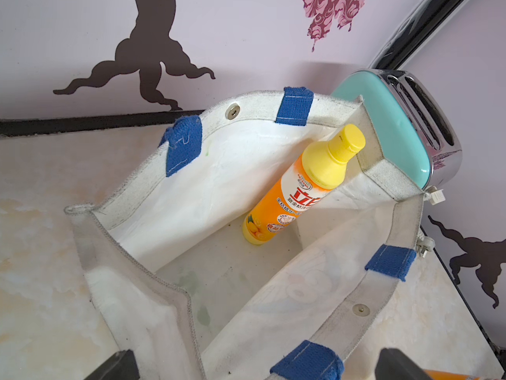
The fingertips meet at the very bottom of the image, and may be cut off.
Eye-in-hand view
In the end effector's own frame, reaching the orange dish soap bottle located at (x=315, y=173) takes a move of 3 inches to the right, 0 inches up and 8 inches forward.
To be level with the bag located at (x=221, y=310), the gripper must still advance 9 inches.
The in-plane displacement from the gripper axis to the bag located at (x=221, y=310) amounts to 2 inches to the left and 8 inches down.
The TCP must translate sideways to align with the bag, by 2 inches to the left.
